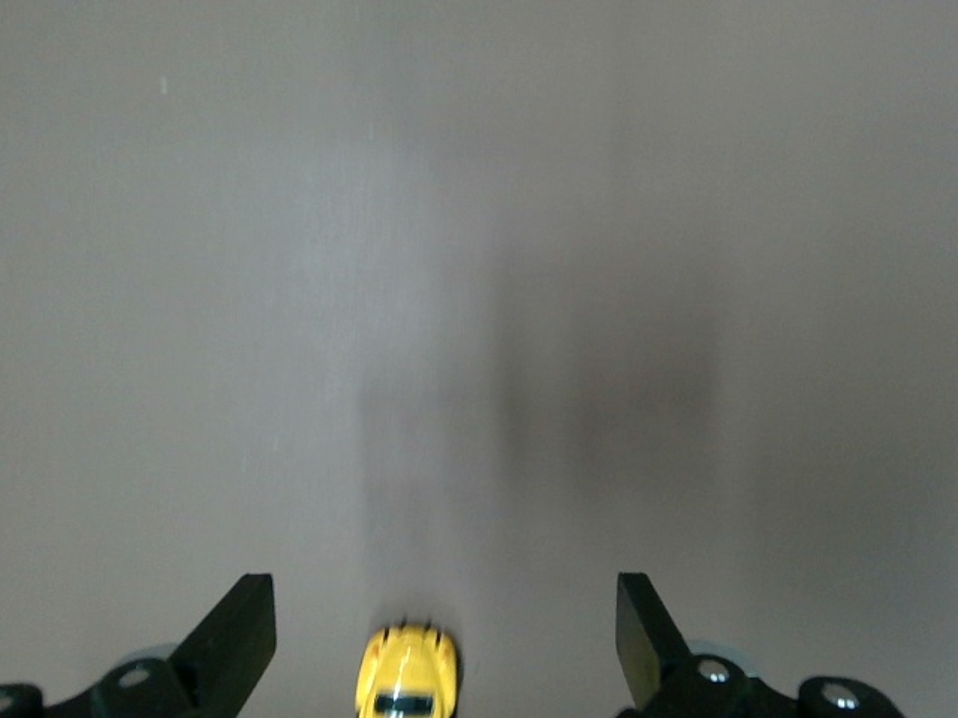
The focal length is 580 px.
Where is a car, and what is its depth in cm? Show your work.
Position in the image: (406, 678)
Endpoints: (359, 669), (461, 669)
Size in the image = 461 - 359 = 102 px
Physical size ≈ 4.5 cm
Depth = focal length × physical size / size in the image = 580 × 4.5 / 102 = 25.6 cm
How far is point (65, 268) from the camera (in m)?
0.251
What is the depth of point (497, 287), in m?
0.256
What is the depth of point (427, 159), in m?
0.250
